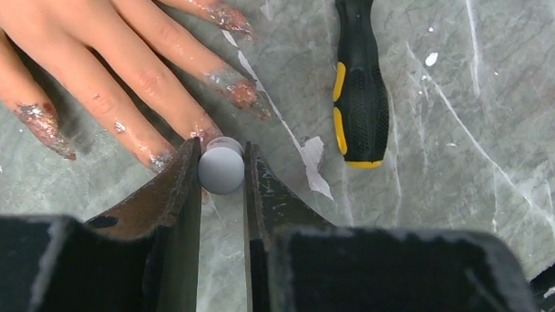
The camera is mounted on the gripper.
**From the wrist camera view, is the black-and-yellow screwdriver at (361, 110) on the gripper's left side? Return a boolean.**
false

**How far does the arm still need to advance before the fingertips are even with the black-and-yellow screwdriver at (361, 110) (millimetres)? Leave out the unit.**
30

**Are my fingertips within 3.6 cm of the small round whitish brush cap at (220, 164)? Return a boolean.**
true

